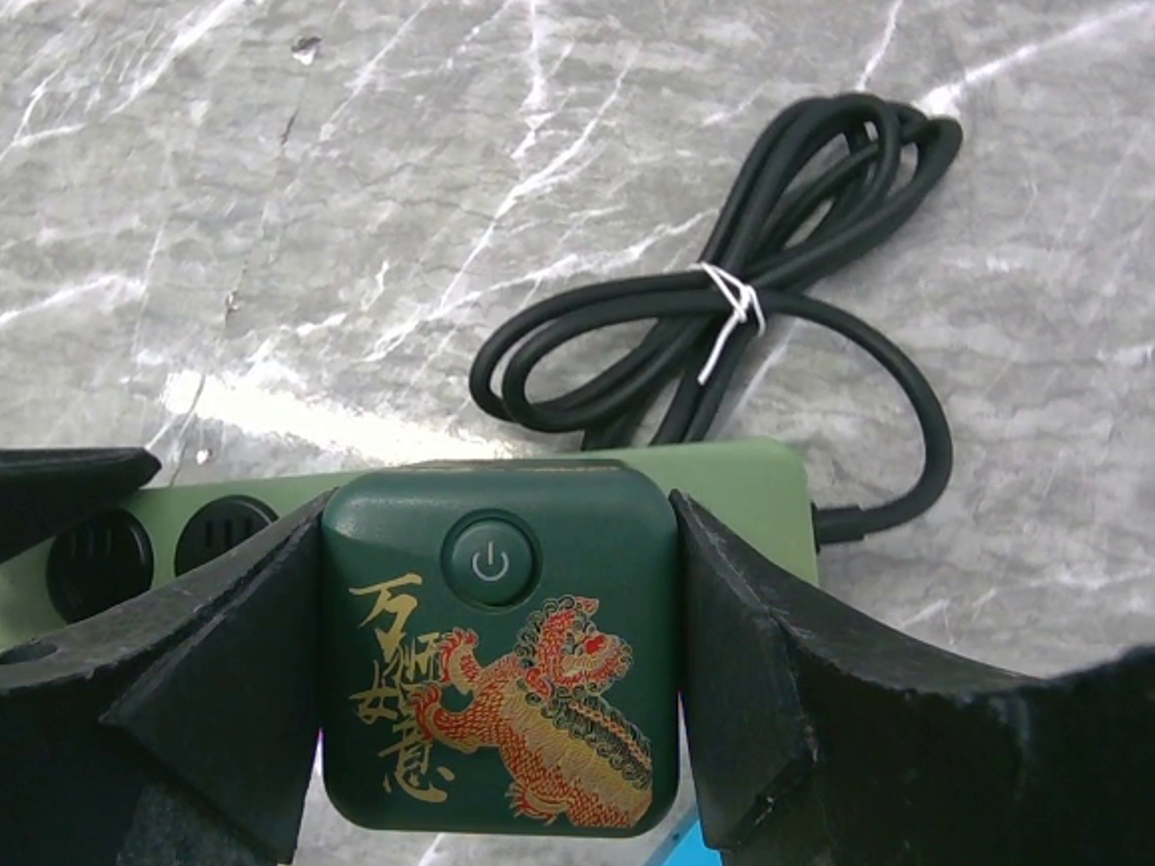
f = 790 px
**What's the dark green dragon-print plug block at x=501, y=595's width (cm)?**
About 5.3 cm

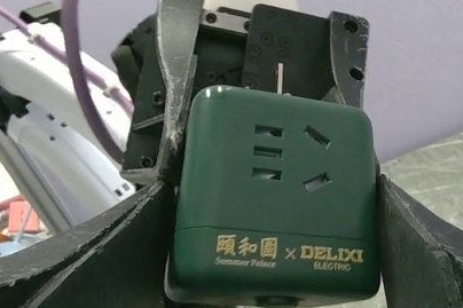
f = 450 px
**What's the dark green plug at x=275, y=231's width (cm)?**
About 5.3 cm

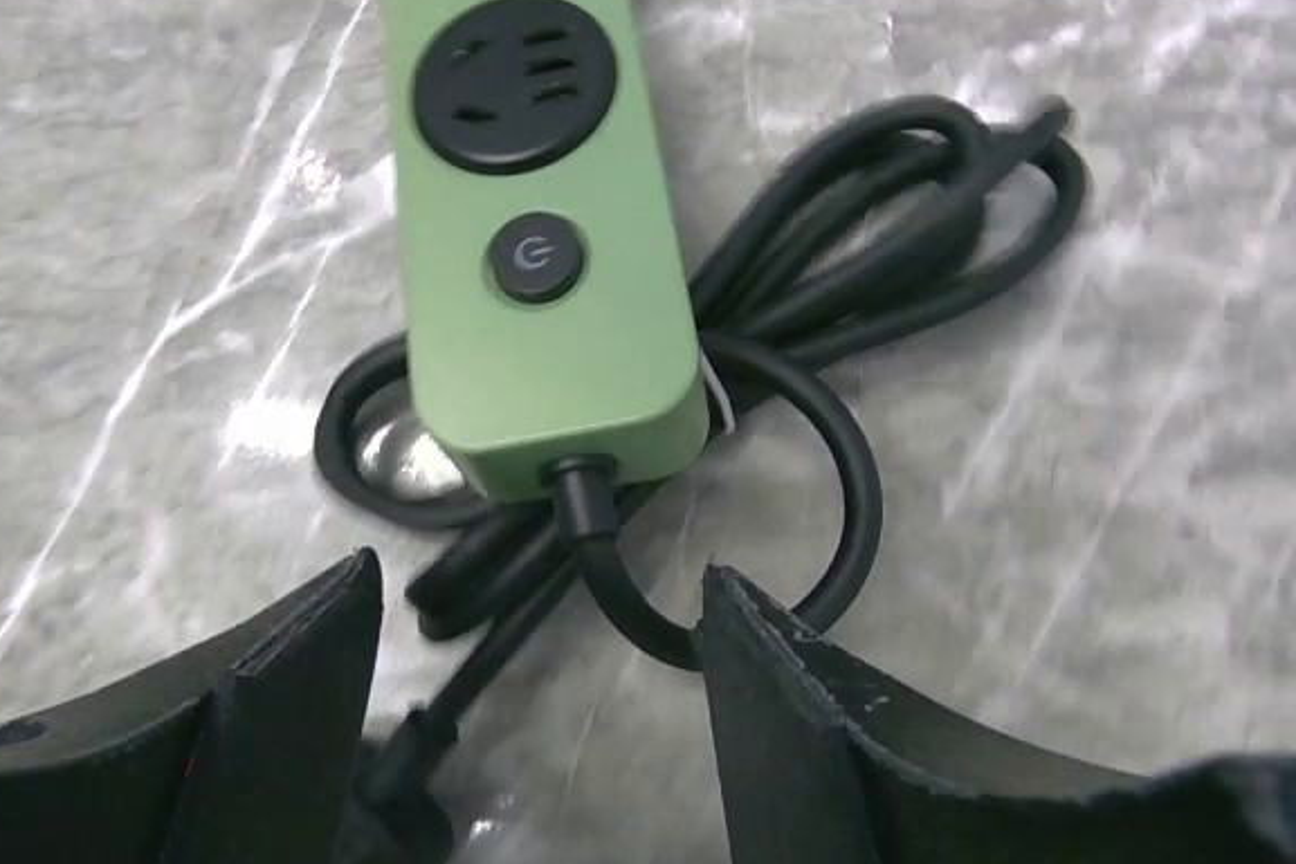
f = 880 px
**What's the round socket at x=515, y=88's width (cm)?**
About 3.7 cm

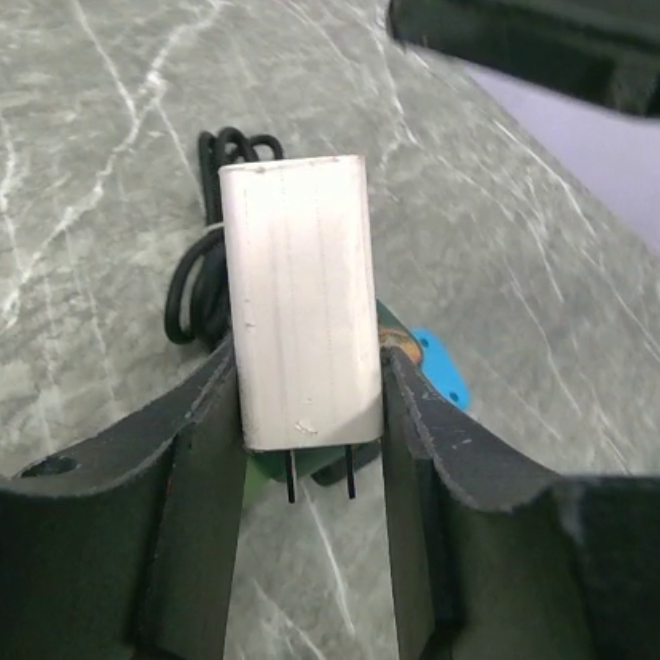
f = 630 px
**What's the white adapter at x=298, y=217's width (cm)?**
About 2.7 cm

